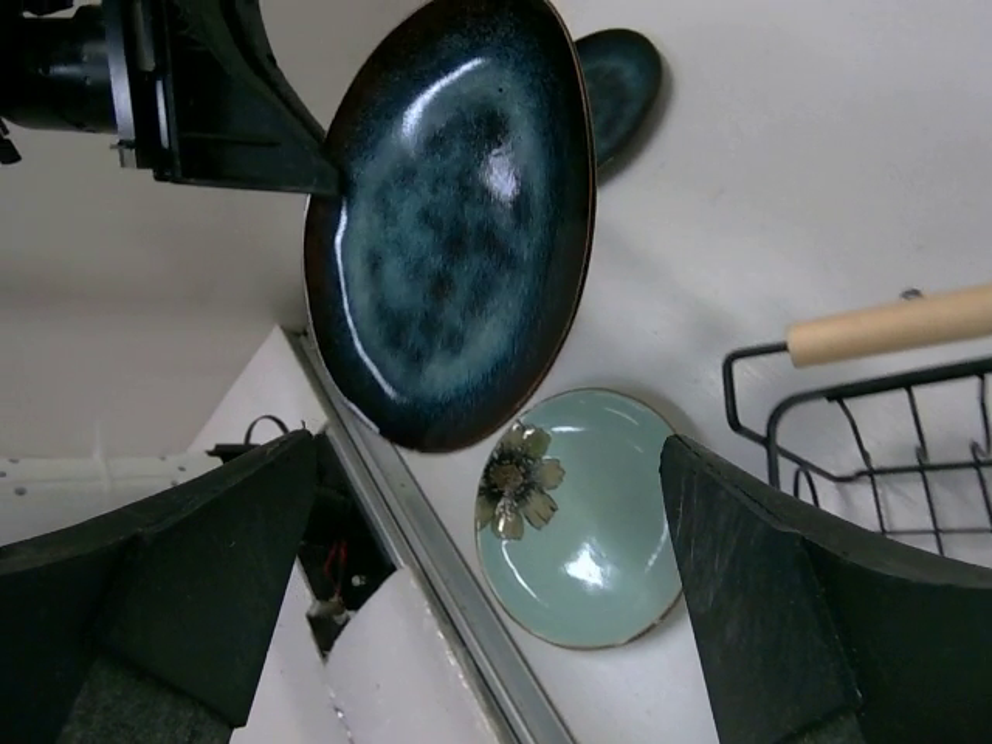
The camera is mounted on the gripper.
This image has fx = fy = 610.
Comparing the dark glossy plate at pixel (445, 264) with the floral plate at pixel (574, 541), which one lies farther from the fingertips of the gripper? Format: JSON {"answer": "floral plate"}
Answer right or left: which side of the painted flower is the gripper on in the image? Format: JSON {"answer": "left"}
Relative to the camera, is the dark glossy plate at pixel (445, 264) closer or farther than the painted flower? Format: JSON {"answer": "closer"}
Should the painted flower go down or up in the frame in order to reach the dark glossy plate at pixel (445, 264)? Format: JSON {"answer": "up"}
